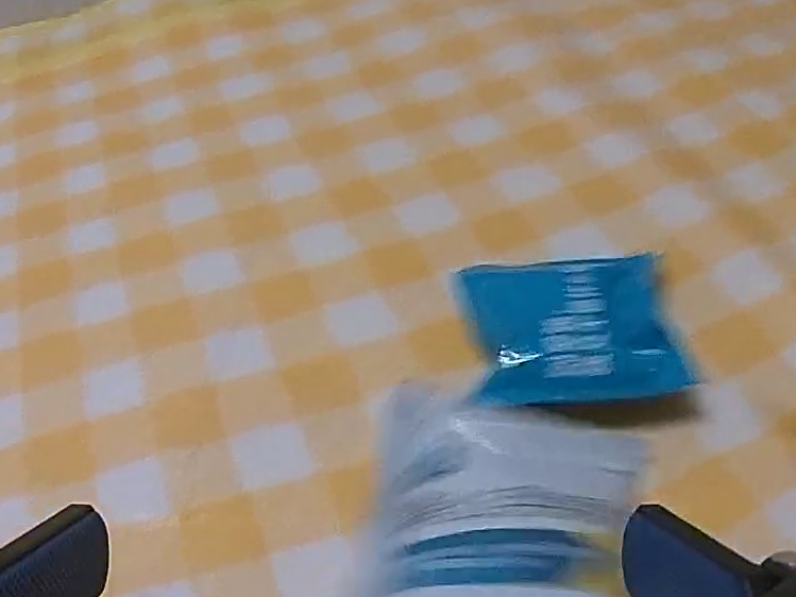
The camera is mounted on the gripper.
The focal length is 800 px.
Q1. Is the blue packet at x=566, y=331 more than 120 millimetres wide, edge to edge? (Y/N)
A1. N.

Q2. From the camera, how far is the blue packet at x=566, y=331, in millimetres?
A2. 210 millimetres.

